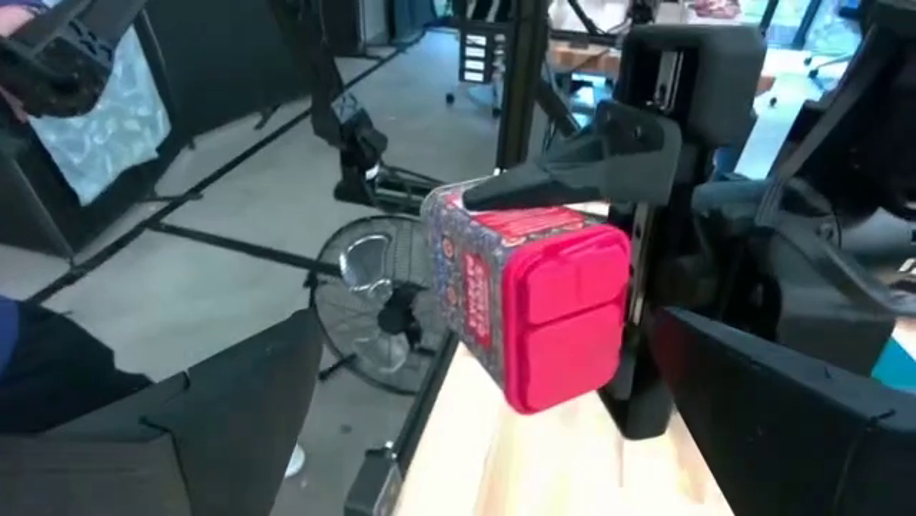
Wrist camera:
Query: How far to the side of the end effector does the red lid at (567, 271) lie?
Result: Maybe 25 millimetres to the right.
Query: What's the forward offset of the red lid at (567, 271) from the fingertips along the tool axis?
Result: 41 millimetres along the approach axis.
